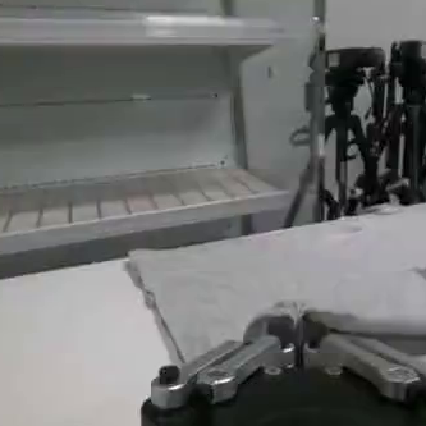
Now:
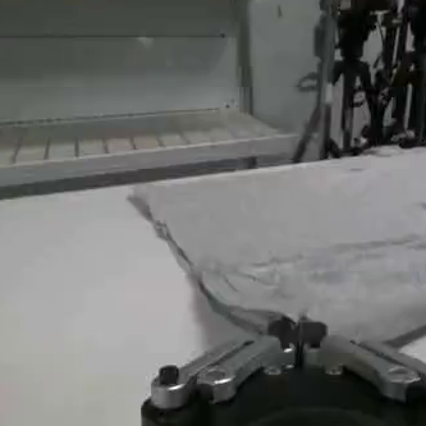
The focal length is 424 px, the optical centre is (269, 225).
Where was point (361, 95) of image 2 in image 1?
[354, 148]
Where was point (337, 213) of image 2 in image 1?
[333, 285]
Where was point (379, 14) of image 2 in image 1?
[366, 70]
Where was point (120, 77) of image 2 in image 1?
[115, 139]
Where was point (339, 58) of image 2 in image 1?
[330, 112]
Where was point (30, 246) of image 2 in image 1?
[8, 339]
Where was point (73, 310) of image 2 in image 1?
[47, 421]
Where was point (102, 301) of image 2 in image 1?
[80, 407]
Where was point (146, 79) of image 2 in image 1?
[141, 141]
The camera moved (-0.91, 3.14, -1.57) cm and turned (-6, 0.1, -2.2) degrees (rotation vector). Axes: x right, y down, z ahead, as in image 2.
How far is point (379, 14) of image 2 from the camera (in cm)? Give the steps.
In image 1: (366, 70)
Lens distortion: small
Without the rotation = (366, 70) rotated by (6, -0.1, 2.2) degrees = (377, 22)
Disparity in y = 22 - 14 = 8 px, too small to triangulate
Depth ≈ 106.6 cm
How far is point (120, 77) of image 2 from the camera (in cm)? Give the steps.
In image 1: (115, 139)
Lens distortion: small
Without the rotation = (115, 139) rotated by (6, -0.1, 2.2) degrees = (114, 85)
Disparity in y = 85 - 77 = 8 px, too small to triangulate
Depth ≈ 114.7 cm
